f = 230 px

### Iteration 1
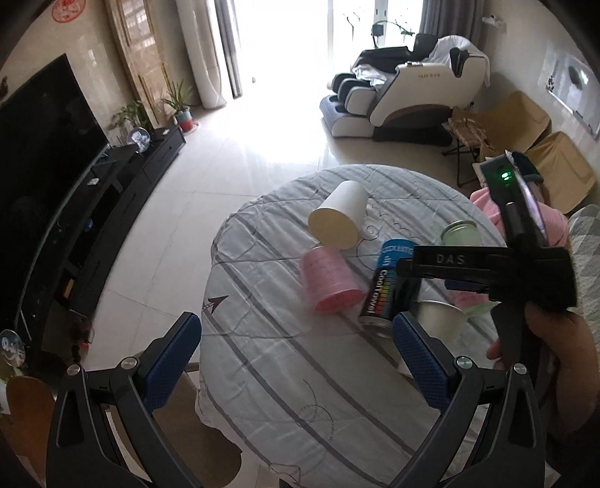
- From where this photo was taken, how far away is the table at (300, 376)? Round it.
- 24cm or so.
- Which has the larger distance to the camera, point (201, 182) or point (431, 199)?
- Point (201, 182) is more distant.
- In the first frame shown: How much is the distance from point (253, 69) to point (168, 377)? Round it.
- approx 316cm

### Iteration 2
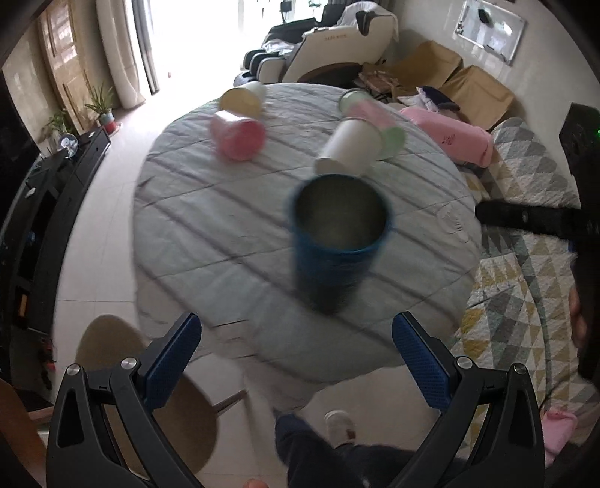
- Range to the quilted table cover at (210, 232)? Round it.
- 24cm, roughly.
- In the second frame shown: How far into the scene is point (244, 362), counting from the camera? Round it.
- About 19cm.
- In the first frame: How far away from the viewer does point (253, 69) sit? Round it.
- That's 222cm.

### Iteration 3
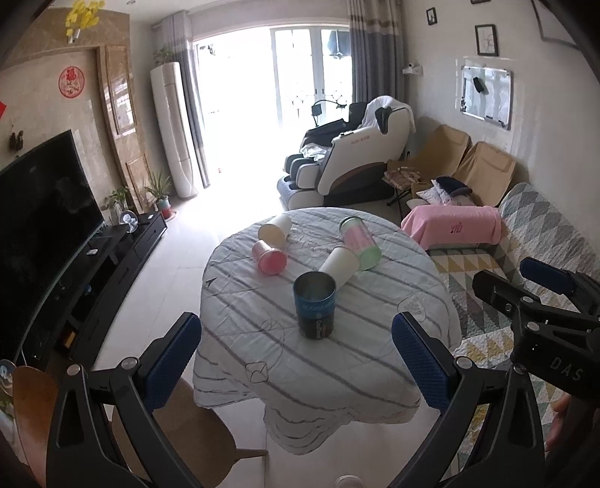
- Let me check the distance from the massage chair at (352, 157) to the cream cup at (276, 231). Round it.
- I get 156cm.
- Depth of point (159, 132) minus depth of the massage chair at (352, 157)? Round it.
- Around 42cm deeper.
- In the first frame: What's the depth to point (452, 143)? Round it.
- Somewhere near 162cm.
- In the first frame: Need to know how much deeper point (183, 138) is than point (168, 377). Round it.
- By about 157cm.
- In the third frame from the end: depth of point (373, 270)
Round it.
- It's roughly 31cm from the lens.
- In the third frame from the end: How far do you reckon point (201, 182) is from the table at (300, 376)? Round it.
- ~150cm
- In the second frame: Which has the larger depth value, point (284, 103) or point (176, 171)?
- Point (284, 103) is further.
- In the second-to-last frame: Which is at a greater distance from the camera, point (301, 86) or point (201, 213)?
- It would be point (301, 86).
